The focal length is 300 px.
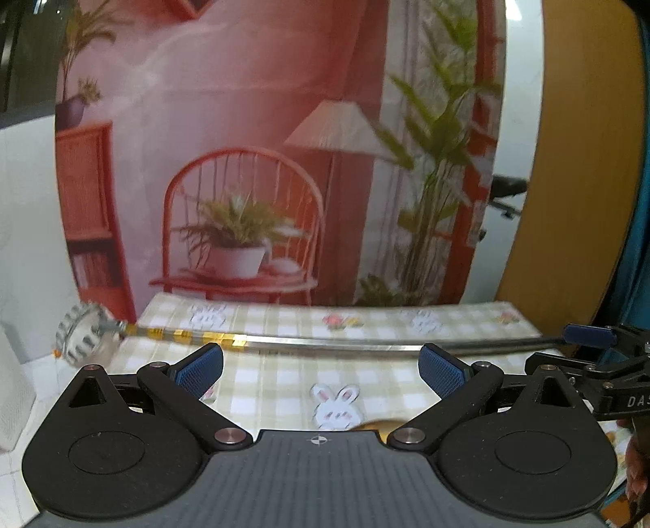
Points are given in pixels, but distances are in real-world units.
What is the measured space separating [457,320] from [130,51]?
3.296ft

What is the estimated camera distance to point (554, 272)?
0.61m

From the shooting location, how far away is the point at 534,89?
0.89m

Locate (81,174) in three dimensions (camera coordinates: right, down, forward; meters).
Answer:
(-0.597, -0.250, 0.559)

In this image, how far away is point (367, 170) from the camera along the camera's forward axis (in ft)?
2.33

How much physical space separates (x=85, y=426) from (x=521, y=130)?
150.2 cm

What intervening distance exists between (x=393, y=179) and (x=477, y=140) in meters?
0.29

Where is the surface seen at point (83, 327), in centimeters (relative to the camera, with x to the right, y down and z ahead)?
(-47.7, 10.9, 46.9)

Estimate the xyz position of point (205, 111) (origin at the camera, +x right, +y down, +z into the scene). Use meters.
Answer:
(-0.256, -0.365, 0.578)

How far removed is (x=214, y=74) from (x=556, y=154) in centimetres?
83.6

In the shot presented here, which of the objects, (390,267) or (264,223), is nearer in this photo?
(264,223)

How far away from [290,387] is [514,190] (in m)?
0.98

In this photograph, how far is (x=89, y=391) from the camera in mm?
74

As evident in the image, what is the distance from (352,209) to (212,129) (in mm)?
391

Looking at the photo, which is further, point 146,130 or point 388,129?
point 388,129

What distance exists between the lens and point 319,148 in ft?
2.18

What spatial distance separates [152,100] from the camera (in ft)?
1.76

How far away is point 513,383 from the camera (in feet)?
0.25

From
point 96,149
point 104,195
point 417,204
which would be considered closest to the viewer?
point 96,149

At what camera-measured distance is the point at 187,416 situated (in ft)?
0.21

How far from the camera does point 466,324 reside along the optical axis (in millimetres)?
629

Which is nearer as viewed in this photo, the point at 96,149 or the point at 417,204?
the point at 96,149

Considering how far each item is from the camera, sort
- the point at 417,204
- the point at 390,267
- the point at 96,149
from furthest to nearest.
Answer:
1. the point at 390,267
2. the point at 417,204
3. the point at 96,149
